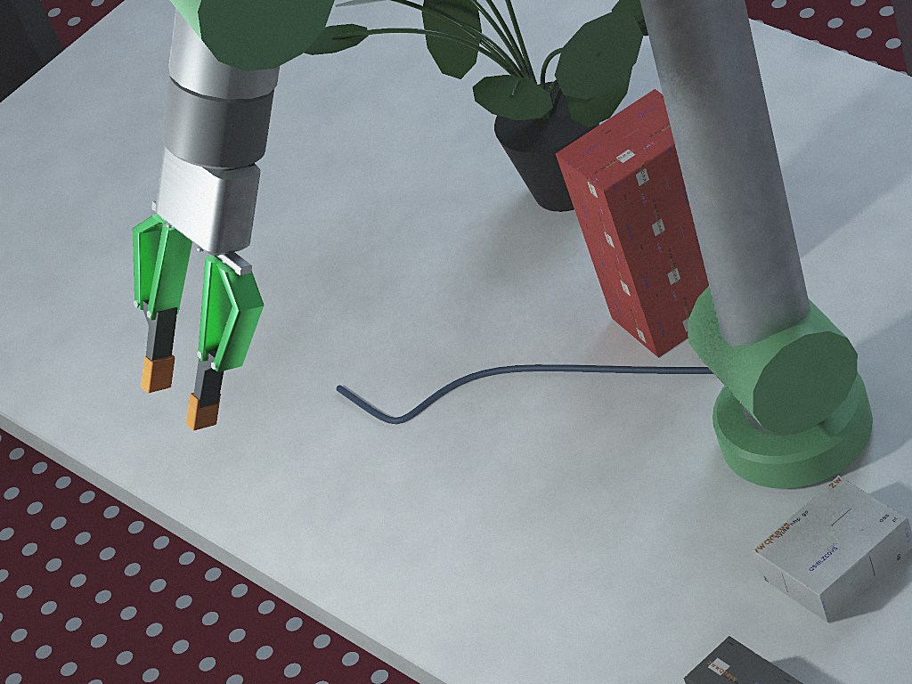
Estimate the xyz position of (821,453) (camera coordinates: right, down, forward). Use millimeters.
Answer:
(265, 81, 2141)

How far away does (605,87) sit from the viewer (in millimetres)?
2289

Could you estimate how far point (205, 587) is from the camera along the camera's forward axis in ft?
11.85

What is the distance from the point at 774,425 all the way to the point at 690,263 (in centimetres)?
19.9

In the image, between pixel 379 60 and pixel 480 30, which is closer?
pixel 480 30

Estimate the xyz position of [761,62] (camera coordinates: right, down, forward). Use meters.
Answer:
(0.260, -0.238, 2.522)

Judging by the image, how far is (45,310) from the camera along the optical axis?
255.6 centimetres

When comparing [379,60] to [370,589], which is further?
[379,60]

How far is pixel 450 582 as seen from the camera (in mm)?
2196

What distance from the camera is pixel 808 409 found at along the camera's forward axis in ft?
6.97

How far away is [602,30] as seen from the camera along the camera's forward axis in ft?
7.58

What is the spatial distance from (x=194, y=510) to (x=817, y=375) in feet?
1.72

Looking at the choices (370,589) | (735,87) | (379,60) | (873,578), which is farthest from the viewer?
(379,60)

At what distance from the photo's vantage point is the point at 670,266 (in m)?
2.26

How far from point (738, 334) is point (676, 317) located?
0.643ft

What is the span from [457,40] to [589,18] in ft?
0.97

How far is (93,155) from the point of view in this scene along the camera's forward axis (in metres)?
2.69

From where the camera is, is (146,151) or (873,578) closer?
(873,578)

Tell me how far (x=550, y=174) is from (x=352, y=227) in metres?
0.20

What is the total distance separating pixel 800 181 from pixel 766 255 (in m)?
0.37

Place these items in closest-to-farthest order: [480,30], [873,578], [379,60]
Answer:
[873,578] → [480,30] → [379,60]

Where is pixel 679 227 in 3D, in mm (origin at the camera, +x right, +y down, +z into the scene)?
(170, -87, 2244)

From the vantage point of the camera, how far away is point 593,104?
2328mm
